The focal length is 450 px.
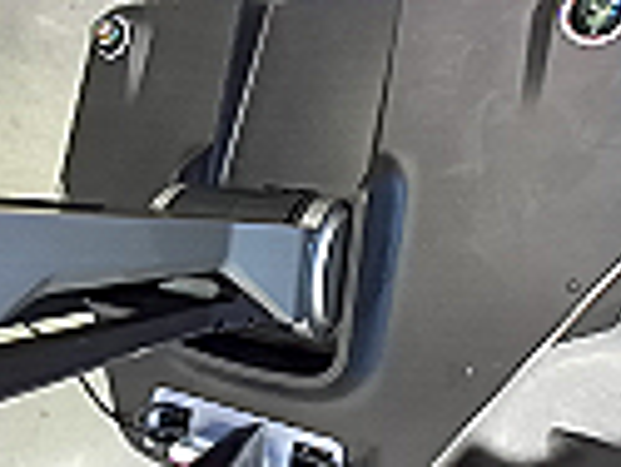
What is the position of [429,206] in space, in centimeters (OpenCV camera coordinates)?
(10.7, -2.5, 39.5)

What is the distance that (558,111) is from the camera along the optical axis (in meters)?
0.367

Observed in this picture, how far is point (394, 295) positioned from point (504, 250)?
0.101 metres

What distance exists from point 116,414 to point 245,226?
359 mm

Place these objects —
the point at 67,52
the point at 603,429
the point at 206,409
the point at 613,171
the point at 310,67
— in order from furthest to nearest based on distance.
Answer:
the point at 67,52 → the point at 603,429 → the point at 310,67 → the point at 206,409 → the point at 613,171

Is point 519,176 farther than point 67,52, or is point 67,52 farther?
point 67,52

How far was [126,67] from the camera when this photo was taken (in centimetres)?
58.0

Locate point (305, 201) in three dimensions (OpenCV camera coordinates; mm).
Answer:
(-3, -27, 375)

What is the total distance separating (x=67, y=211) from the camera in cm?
18.7

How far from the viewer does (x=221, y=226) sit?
0.869 ft

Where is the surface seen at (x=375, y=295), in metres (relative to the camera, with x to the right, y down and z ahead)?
(0.057, 0.055, 0.393)

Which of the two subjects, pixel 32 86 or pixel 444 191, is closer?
pixel 444 191

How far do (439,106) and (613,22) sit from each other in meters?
0.151

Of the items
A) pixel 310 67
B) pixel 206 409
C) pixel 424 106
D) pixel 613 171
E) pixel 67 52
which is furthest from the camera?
pixel 67 52

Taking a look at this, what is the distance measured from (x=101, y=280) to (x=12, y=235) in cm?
4.8

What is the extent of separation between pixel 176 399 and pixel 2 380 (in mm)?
338

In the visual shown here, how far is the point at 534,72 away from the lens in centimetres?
37.8

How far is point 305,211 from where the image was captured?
1.209 feet

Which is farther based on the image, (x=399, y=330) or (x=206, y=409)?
(x=206, y=409)

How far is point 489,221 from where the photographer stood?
0.375m

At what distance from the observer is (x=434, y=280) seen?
0.383 m

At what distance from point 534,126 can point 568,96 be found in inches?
1.45

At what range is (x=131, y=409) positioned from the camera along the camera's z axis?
516 millimetres
